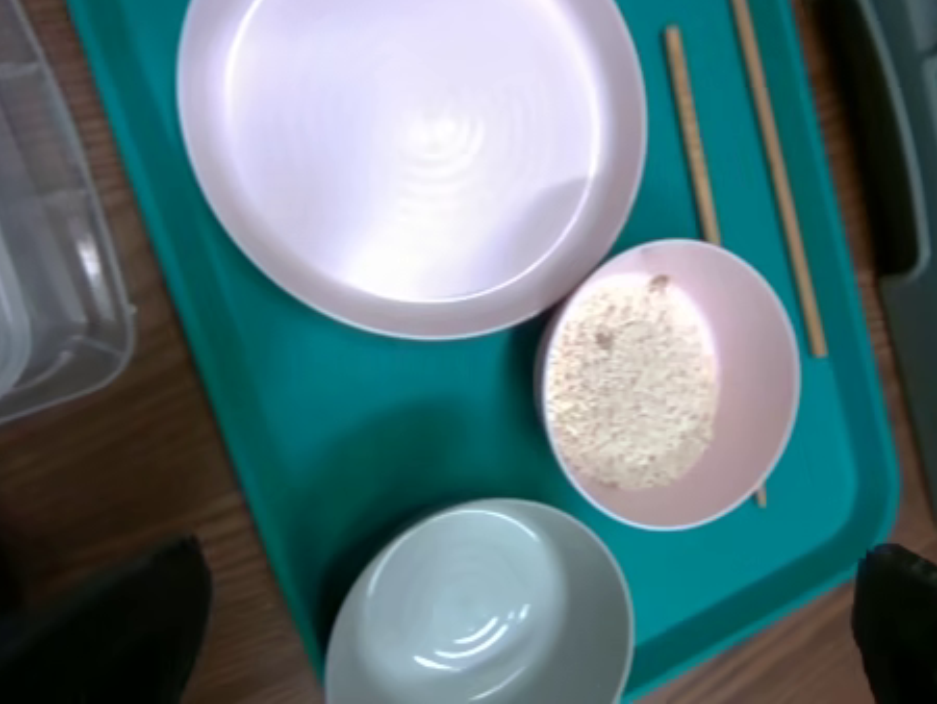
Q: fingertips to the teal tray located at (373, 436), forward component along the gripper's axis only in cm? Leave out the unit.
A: 16.6
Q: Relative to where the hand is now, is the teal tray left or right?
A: left
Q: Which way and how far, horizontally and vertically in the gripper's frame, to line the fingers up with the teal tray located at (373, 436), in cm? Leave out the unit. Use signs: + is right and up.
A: (-6.7, -9.3)
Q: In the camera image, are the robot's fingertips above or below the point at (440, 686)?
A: above
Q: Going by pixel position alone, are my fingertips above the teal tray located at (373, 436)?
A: no
